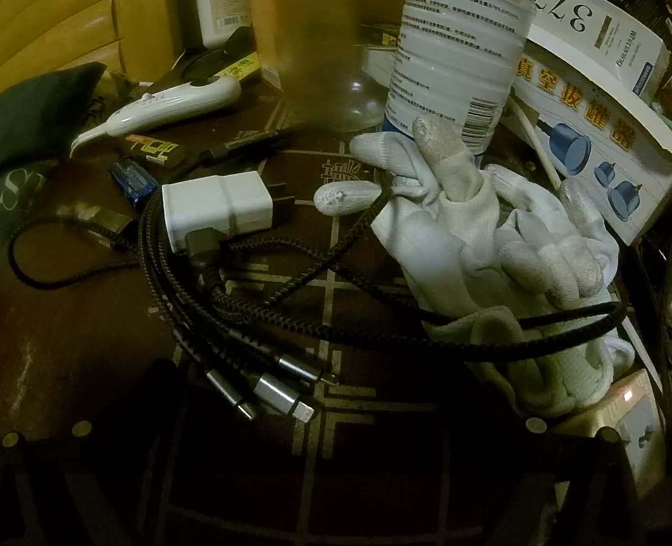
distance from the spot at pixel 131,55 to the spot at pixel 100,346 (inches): 22.0
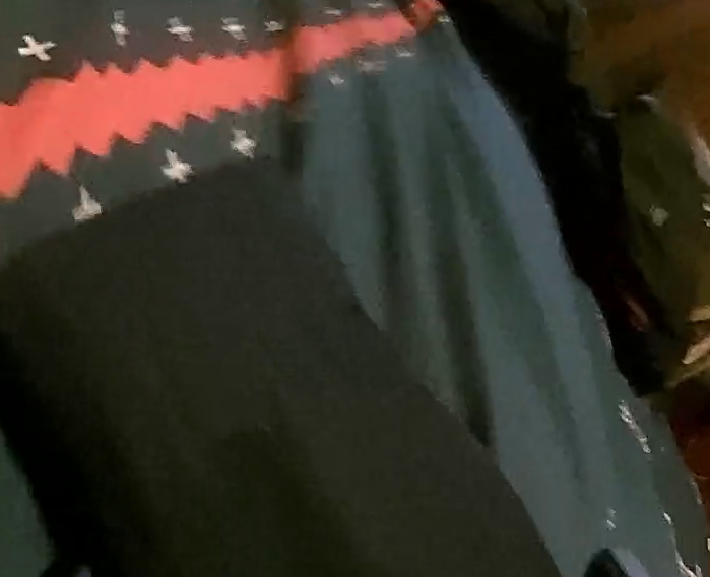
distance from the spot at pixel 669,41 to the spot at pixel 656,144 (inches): 45.0
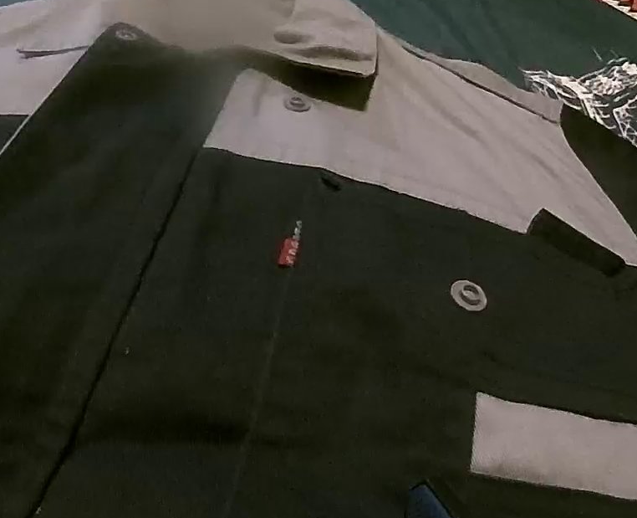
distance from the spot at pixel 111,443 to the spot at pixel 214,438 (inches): 0.9
